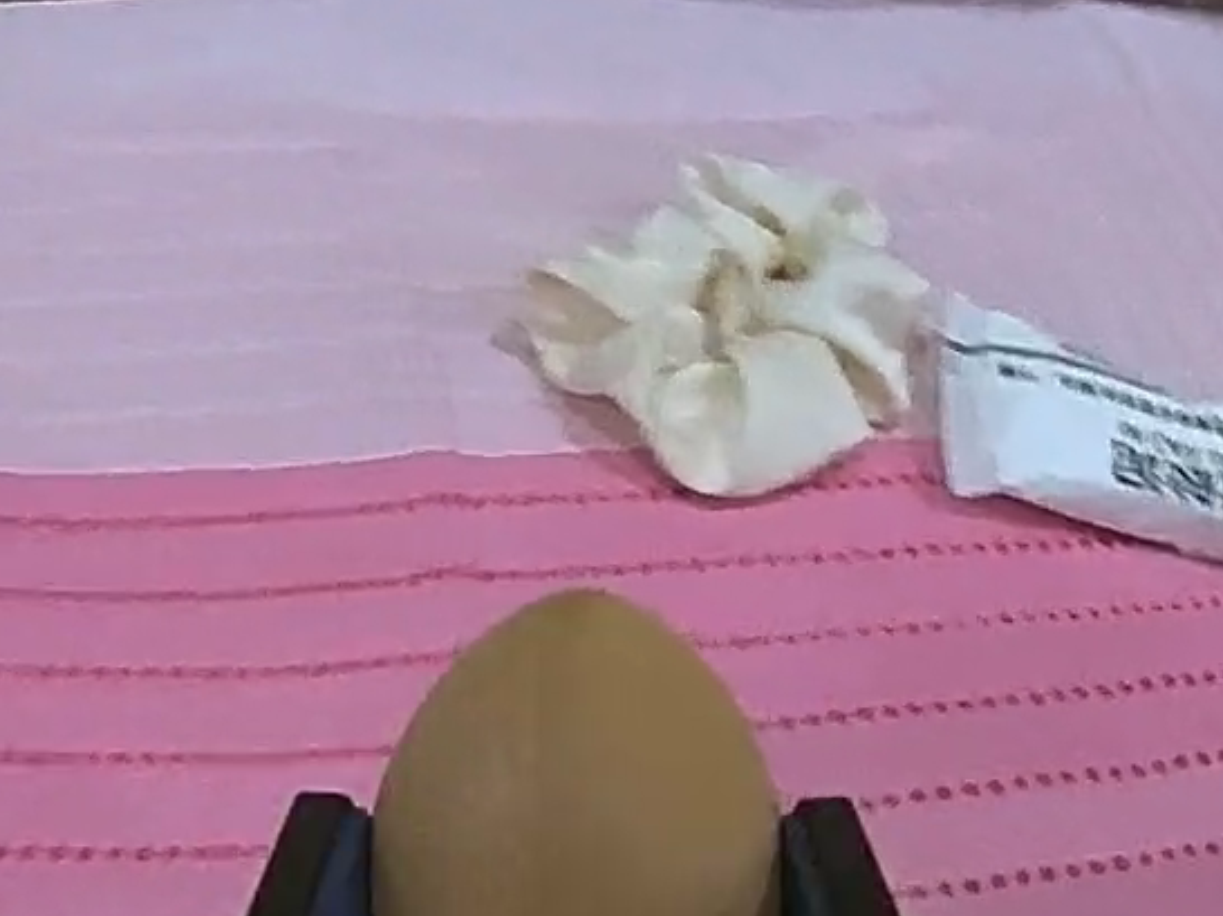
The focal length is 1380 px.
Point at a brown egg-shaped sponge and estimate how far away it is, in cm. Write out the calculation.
Position in the image: (572, 840)
Edge pixels: (375, 857), (773, 857)
Size in the image = 773 - 375 = 398 px
True size ≈ 3.3 cm
Depth = focal length * true size / size in the image = 1380 * 3.3 / 398 = 11.4 cm
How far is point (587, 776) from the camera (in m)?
0.106
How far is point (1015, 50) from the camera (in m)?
0.440
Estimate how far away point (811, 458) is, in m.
0.301
